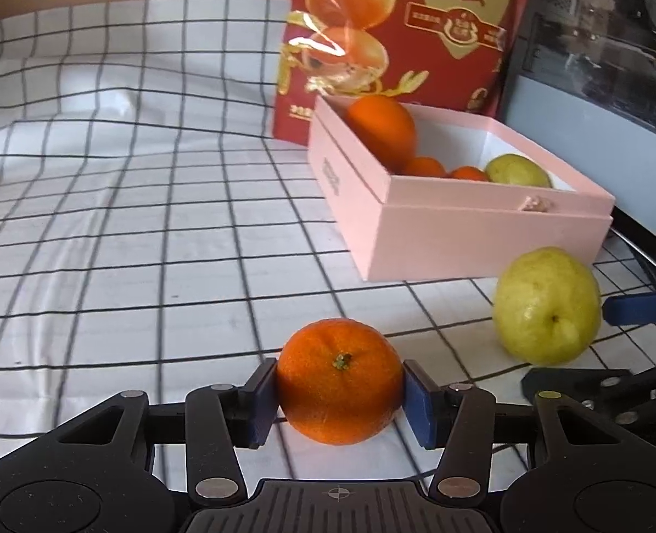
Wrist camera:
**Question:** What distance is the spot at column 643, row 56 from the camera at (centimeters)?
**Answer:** about 28.8 cm

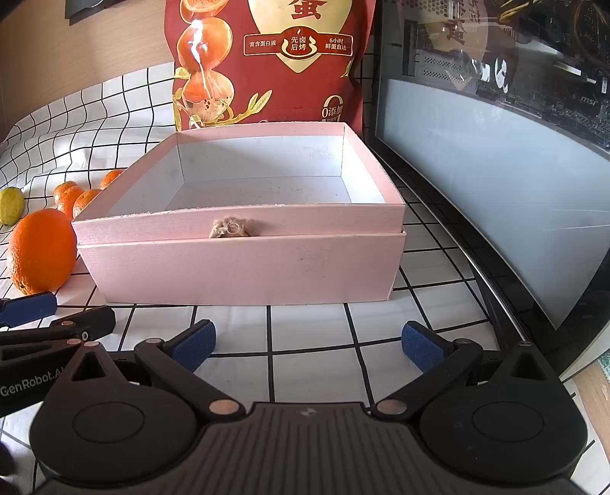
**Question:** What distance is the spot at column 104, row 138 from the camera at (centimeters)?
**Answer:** about 32.9 cm

